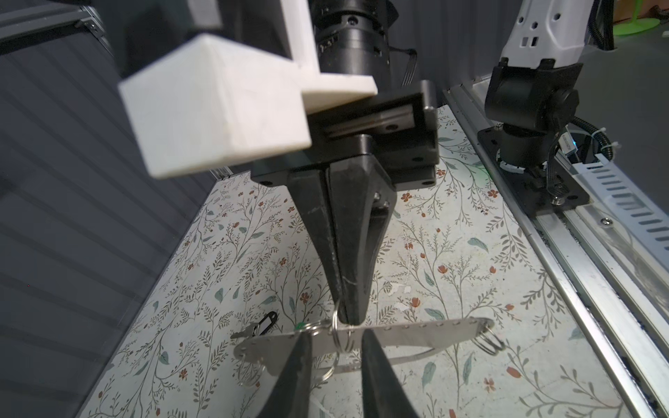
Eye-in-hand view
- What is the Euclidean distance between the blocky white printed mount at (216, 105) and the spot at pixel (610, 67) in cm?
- 70.6 centimetres
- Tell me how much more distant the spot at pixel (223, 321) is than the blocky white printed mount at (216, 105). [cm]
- 35.4 centimetres
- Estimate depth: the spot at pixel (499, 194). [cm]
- 35.7 centimetres
